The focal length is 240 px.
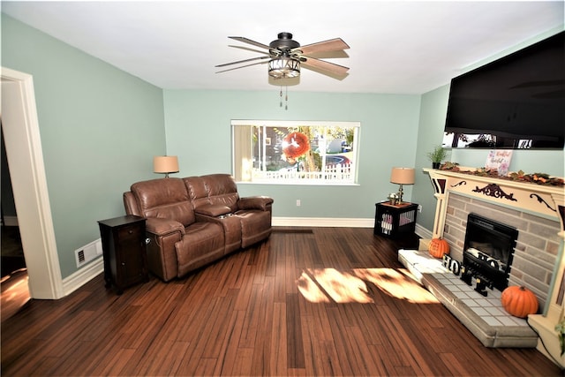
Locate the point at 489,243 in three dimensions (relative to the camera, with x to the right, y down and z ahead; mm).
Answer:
(2226, 589, 2533)

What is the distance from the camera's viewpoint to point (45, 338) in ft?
6.05

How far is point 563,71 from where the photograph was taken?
179cm

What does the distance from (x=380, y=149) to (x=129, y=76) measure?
4237 millimetres

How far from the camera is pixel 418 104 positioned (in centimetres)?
427

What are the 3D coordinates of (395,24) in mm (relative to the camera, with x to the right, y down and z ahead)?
(914, -1323, 1898)

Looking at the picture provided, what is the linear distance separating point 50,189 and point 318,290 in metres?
2.81

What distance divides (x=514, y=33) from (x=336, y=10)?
5.40ft

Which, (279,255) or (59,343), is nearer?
(59,343)

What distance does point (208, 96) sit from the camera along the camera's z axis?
4281 millimetres

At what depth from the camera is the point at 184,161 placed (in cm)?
448

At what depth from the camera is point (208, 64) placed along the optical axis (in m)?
2.94

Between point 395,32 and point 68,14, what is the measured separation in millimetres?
2662

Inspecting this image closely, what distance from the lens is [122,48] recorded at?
97.2 inches

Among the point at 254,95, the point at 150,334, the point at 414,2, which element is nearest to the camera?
the point at 414,2

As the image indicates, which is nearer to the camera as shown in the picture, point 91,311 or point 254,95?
point 91,311

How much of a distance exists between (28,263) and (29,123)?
1314mm

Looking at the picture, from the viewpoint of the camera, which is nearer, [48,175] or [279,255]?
[48,175]

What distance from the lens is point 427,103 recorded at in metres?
4.01

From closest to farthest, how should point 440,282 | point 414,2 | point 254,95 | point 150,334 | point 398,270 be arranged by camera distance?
1. point 414,2
2. point 150,334
3. point 440,282
4. point 398,270
5. point 254,95

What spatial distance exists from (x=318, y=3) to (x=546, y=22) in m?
1.86

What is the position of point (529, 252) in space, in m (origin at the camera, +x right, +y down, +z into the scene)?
(2.19, 0.56, 2.09)

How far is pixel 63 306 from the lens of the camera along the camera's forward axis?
2.20 metres
